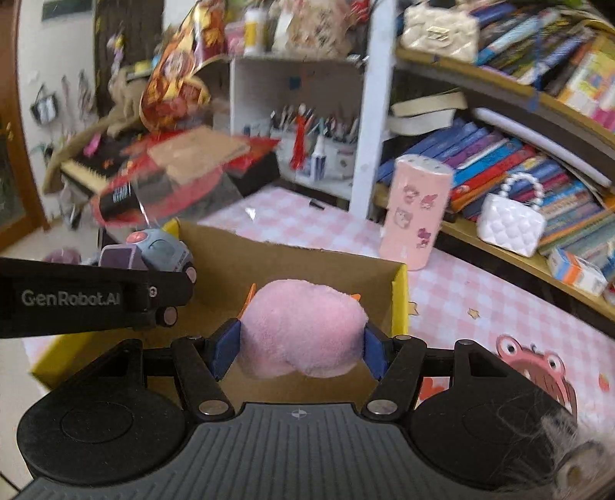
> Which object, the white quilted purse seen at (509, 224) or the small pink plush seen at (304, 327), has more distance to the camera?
It's the white quilted purse.
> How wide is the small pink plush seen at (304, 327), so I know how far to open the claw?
Close to 2.1 inches.
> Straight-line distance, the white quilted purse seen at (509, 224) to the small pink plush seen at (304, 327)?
Around 18.4 inches, point to point.
